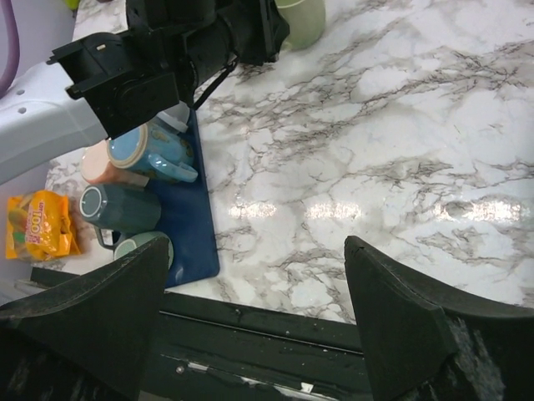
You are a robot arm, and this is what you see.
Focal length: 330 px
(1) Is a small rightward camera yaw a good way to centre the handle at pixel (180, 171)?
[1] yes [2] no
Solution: [2] no
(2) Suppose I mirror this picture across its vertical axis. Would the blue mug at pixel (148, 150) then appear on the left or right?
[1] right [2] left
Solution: [1] right
